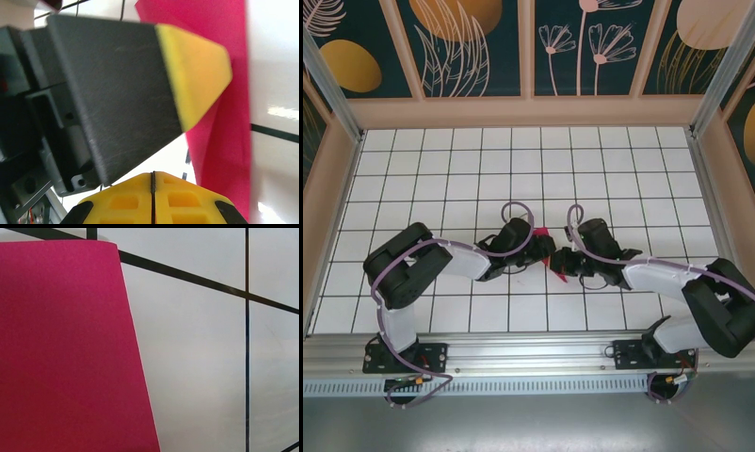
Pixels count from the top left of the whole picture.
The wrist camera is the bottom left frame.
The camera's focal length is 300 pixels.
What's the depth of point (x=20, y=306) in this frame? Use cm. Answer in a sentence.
The camera is separated from point (x=20, y=306) by 8.0 centimetres.
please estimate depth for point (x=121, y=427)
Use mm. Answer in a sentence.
From where the picture was taken, point (x=121, y=427) is about 97 millimetres away.
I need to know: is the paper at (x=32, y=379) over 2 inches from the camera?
Yes
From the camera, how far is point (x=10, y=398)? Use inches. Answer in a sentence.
The distance between the lens and point (x=10, y=398) is 3.0 inches.
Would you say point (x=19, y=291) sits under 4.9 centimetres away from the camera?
No
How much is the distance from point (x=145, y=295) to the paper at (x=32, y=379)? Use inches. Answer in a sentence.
The Euclidean distance from point (x=145, y=295) to the paper at (x=32, y=379) measures 2.0 inches.
